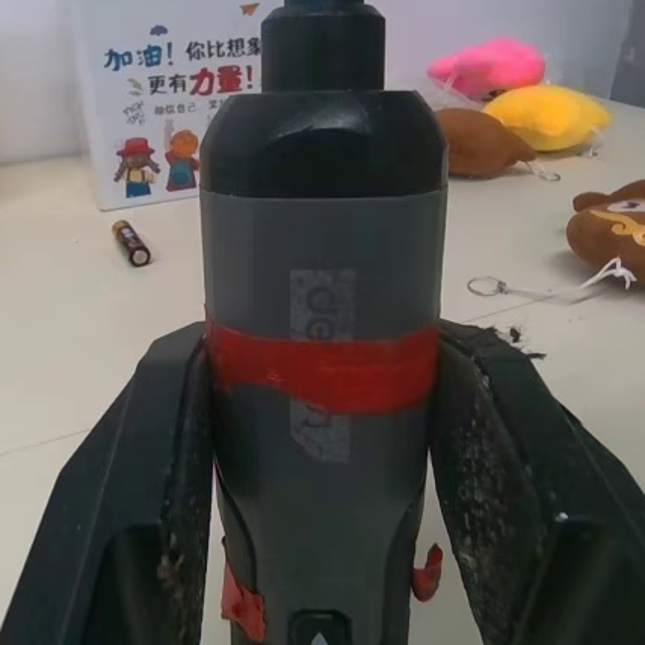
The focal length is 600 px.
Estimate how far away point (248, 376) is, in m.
0.079
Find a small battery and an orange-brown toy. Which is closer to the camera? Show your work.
Small battery: pixel (139, 256), depth: about 36.1 cm
Orange-brown toy: pixel (485, 147), depth: about 47.6 cm
Comparison: 36.1 < 47.6
Closer: small battery
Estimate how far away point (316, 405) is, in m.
0.077
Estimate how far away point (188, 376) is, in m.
0.076
